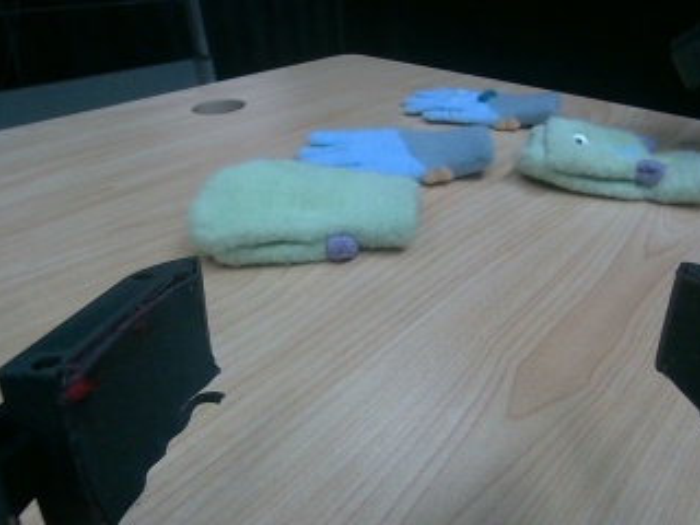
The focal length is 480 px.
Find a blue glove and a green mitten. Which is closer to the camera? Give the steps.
Blue glove: pixel (432, 158), depth ≈ 30.5 cm
Green mitten: pixel (281, 213), depth ≈ 22.9 cm
Compare the depths: 22.9 < 30.5
Closer: green mitten
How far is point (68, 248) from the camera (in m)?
0.244
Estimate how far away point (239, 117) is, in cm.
42.5
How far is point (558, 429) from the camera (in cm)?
15.2
